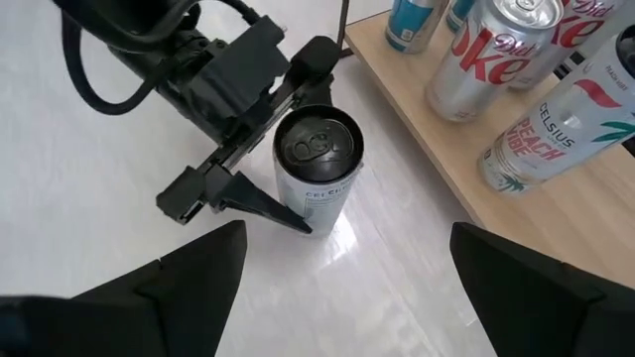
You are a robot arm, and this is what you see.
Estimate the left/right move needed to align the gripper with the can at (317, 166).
Just about 1.3 cm to the left.
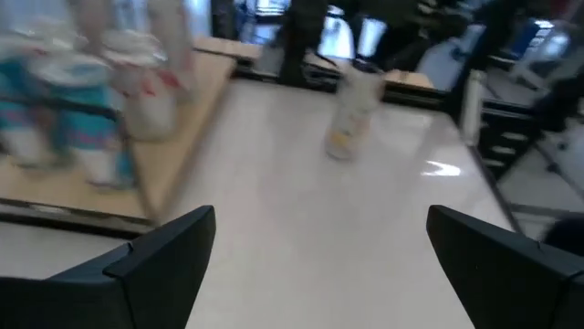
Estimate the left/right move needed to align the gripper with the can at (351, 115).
Just about 7.4 cm to the right.
